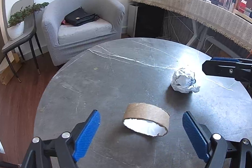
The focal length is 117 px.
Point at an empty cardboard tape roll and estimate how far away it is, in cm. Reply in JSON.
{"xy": [146, 118], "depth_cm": 11.5}
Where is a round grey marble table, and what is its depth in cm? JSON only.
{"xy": [122, 72], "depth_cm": 22.6}
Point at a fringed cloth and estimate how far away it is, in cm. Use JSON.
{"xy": [198, 7], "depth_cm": 68.5}
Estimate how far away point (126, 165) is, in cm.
10.8
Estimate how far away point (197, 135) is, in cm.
7.6
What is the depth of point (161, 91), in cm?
20.1
